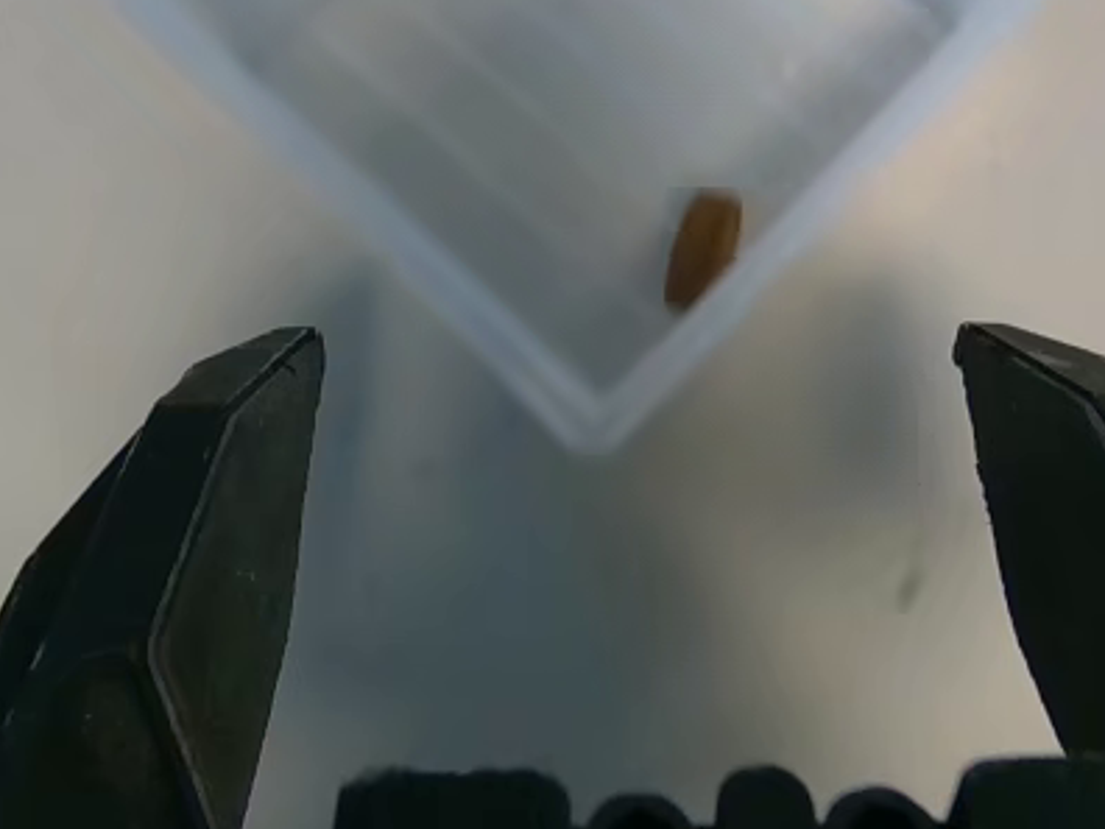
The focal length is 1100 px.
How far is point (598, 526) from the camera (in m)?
0.158
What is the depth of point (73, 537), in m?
0.089
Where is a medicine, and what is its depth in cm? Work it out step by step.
Location: (701, 247)
Endpoints: (688, 309), (720, 190)
Size in the image = √((720 − 688)² + (309 − 190)²) = 123 px
Real size ≈ 1.9 cm
Depth = focal length × real size ÷ size in the image = 1100 × 1.9 ÷ 123 = 17.0 cm
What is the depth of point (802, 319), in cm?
16.4
